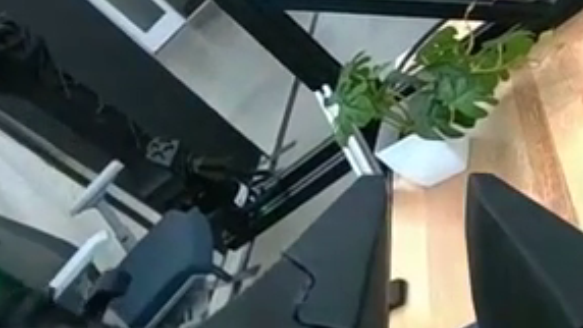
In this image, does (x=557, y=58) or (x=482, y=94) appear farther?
(x=557, y=58)

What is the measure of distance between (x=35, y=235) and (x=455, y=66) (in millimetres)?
1920

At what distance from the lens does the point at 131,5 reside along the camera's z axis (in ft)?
16.12

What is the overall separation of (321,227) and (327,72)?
64.0 centimetres

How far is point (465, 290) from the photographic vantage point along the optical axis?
51.9 centimetres

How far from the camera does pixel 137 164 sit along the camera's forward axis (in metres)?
0.82

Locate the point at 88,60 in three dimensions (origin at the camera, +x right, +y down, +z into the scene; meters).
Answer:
(-0.856, -0.449, 2.854)

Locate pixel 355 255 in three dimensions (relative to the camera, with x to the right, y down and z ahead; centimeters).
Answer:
(0.7, 1.0, 7.6)

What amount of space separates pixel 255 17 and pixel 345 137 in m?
0.18

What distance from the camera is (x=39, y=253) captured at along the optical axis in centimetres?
214.6

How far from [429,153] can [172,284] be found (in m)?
1.47

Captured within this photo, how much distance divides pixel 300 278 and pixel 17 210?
2389 millimetres

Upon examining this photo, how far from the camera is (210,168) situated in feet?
2.83

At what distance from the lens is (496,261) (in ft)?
0.27

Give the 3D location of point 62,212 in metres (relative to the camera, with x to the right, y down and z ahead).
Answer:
(-0.782, 0.159, 2.378)

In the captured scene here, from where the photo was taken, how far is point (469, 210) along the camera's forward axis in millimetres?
95

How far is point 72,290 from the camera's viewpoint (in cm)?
179.9

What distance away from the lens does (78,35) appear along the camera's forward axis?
9.464 feet

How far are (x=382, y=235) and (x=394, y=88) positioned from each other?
52.6 centimetres
